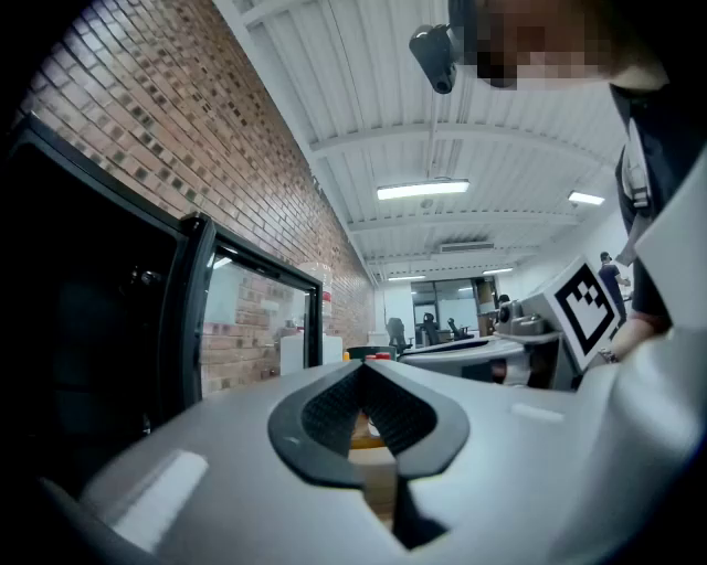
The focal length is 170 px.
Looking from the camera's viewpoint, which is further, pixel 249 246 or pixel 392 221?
pixel 392 221

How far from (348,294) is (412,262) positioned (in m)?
2.322

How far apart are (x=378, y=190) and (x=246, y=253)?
1.968 m

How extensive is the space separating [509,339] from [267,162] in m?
1.351

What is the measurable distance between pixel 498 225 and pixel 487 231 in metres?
0.284

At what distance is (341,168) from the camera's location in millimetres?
1998

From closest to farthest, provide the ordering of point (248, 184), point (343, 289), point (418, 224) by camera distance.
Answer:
1. point (248, 184)
2. point (343, 289)
3. point (418, 224)

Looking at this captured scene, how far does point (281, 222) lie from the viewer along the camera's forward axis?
3.498 feet

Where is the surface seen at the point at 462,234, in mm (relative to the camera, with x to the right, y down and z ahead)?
(2379, -1022, 3396)

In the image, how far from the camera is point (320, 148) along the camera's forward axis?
5.162ft

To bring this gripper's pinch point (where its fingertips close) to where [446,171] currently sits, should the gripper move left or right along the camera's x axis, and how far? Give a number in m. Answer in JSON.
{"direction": "right", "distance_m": 1.251}

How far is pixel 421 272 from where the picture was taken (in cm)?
424.5

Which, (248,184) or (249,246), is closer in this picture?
(249,246)

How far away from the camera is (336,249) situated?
2.195 metres

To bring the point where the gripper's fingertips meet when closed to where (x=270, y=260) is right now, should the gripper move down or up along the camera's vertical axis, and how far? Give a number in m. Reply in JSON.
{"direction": "up", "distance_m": 0.093}

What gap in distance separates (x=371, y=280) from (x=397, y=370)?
4.274 meters

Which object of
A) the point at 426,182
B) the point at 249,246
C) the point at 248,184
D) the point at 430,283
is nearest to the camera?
the point at 249,246

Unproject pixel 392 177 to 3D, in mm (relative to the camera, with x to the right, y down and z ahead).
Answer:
(499, -1465, 2156)

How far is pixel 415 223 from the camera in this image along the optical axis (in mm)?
2949

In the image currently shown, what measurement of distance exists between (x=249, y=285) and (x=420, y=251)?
4.335m

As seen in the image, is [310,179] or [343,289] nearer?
[310,179]

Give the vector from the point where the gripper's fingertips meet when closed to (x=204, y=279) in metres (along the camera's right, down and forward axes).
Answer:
(-0.236, -0.053, 0.089)

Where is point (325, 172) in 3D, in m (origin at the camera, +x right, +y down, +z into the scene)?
(-0.423, -1.394, 1.952)

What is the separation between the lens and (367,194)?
8.195 feet

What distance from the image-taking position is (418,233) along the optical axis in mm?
3433

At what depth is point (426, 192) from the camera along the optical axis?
6.167 ft

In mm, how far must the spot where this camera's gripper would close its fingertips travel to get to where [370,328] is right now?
4112
